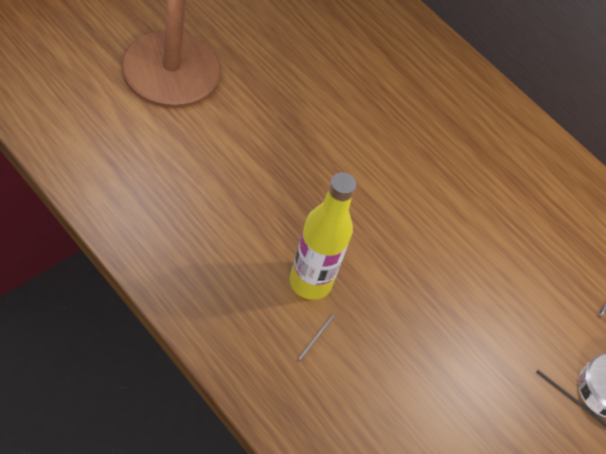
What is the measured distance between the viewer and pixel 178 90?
1474 millimetres

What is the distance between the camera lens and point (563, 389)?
4.314ft

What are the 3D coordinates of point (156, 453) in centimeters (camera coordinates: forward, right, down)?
(208.7, -31.2, 48.3)

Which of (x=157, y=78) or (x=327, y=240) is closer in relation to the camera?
(x=327, y=240)

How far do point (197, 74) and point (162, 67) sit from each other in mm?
54

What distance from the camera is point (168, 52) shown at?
1.459 meters

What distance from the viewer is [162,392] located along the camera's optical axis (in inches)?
85.20

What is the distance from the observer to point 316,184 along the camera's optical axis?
143.6 cm

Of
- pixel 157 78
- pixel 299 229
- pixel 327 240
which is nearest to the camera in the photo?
pixel 327 240

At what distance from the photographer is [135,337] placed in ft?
7.308

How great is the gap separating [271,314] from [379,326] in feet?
0.483

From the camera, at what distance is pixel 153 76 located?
148.1cm

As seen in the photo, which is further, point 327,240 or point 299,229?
point 299,229

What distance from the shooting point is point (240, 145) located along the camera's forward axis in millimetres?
1454

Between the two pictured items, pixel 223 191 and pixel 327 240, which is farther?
pixel 223 191

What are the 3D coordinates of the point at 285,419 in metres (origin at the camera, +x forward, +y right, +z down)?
(1.228, -0.022, 0.241)

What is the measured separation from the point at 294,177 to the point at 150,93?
0.823 feet

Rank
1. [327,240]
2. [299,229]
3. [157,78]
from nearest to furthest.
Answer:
[327,240] → [299,229] → [157,78]

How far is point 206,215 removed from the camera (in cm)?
137.6

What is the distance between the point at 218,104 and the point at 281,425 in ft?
1.704

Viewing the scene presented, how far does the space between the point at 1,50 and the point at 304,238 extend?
0.588m

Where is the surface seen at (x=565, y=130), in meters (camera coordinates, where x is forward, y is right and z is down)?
(1.574, 0.422, -0.154)

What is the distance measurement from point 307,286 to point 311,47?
0.465 meters
